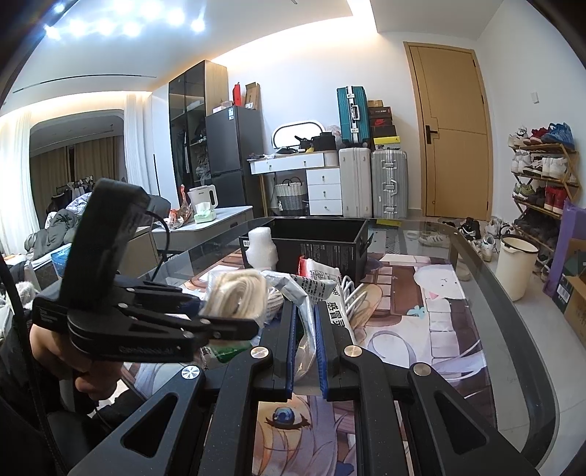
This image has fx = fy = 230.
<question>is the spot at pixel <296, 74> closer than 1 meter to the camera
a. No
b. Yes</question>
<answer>a. No</answer>
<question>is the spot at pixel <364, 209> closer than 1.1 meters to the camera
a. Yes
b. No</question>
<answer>b. No</answer>
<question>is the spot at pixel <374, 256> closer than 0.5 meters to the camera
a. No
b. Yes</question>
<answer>b. Yes</answer>
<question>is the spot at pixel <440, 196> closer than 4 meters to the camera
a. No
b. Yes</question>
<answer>b. Yes</answer>
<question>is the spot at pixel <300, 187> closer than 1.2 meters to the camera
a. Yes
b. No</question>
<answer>b. No</answer>
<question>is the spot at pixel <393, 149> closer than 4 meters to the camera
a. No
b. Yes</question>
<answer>b. Yes</answer>
